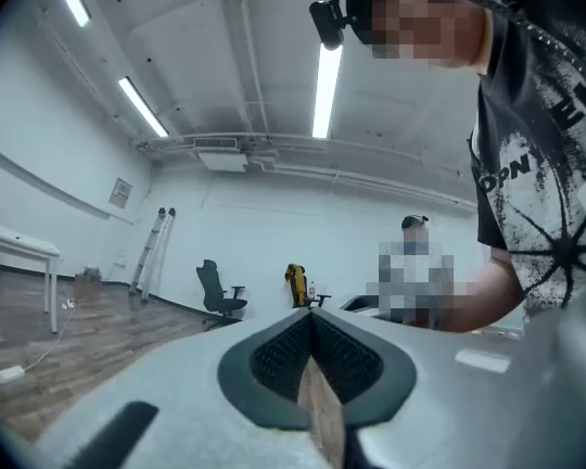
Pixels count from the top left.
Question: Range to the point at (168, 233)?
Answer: About 3.24 metres

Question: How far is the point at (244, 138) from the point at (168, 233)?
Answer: About 2.63 metres

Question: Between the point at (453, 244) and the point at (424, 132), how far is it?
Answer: About 2.64 metres

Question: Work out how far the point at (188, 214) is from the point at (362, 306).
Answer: About 3.99 metres

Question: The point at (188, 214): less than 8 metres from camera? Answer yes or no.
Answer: Yes

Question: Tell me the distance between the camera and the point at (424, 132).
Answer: About 2.28 metres

